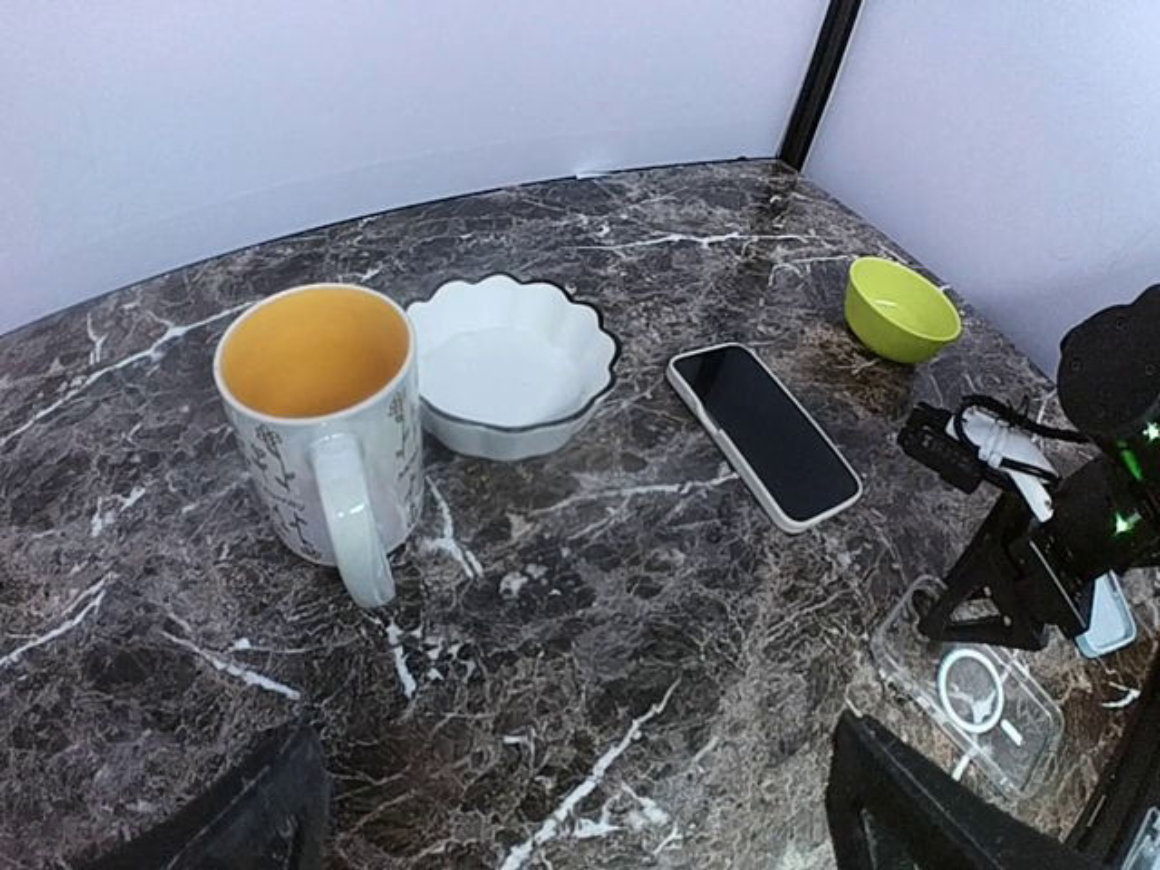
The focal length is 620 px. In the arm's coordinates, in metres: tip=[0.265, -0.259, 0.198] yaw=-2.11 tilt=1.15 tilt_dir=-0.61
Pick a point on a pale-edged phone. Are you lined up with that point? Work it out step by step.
Pale-edged phone: at (791, 466)
Where the gripper would land, going straight down: (510, 846)
Gap right in the picture ≈ 0.168 m
Gap up in the picture ≈ 0.217 m
Picture right, in the arm's axes = (cos(yaw), sin(yaw)) = (cos(-2.11), sin(-2.11)) = (-0.513, -0.858)
Picture up, in the arm's axes = (-sin(yaw), cos(yaw)) = (0.858, -0.513)
Move = gap right × picture right + gap up × picture up = 0.168 × (-0.513, -0.858) + 0.217 × (0.858, -0.513) = (0.100, -0.255) m
Goal = tip + move = (0.265, -0.259) + (0.100, -0.255) = (0.365, -0.514) m
Length of the move = √(0.100² + (-0.255)²) = 0.274 m
Lined up (within 0.02 m)? 0.274 ≥ 0.02, so no
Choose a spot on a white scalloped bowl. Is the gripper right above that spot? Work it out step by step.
White scalloped bowl: at (517, 357)
Where the gripper would land, going straight down: (510, 846)
Gap right in the picture ≈ -0.009 m
Gap up in the picture ≈ 0.292 m
Picture right, in the arm's axes = (cos(yaw), sin(yaw)) = (cos(-2.11), sin(-2.11)) = (-0.513, -0.858)
Picture up, in the arm's axes = (-sin(yaw), cos(yaw)) = (0.858, -0.513)
Move = gap right × picture right + gap up × picture up = -0.009 × (-0.513, -0.858) + 0.292 × (0.858, -0.513) = (0.255, -0.142) m
Goal = tip + move = (0.265, -0.259) + (0.255, -0.142) = (0.520, -0.401) m
Length of the move = √(0.255² + (-0.142)²) = 0.292 m
Lined up (within 0.02 m)? 0.292 ≥ 0.02, so no
